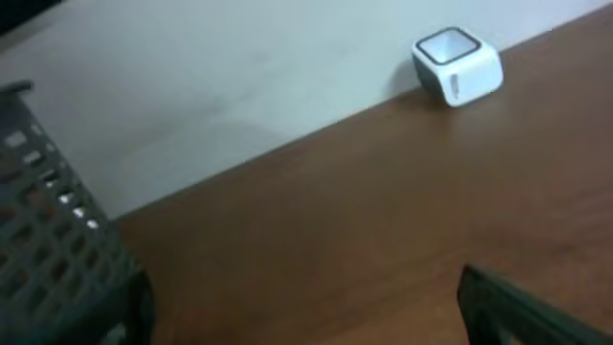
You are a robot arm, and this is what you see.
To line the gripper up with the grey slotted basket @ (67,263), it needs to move 24.9 cm left.
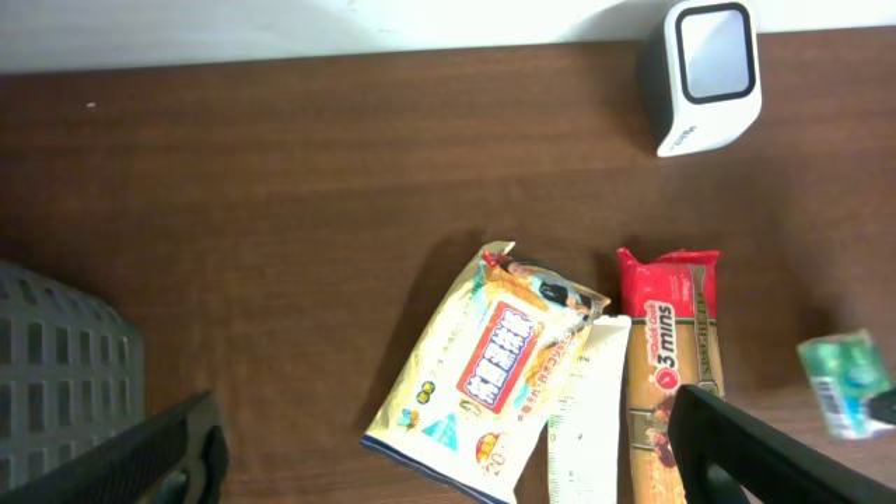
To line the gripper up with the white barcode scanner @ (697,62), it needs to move 22.5 cm right.
